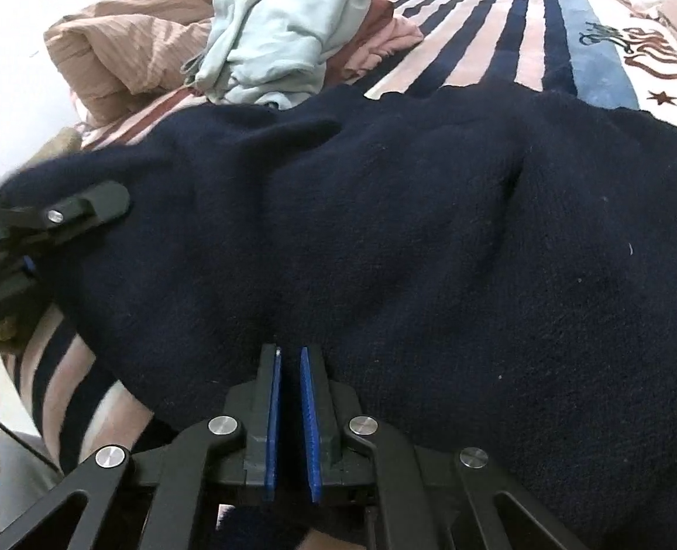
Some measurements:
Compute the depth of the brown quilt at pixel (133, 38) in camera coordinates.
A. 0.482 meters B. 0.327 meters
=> A
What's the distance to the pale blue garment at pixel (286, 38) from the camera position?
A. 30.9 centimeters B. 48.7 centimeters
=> A
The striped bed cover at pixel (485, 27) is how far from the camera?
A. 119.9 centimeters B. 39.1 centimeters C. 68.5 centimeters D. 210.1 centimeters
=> B
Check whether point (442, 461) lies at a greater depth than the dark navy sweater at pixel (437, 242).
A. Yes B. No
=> B
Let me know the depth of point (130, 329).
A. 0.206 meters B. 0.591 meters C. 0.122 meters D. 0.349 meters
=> C
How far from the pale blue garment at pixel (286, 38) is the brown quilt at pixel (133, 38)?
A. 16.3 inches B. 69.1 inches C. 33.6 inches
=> A
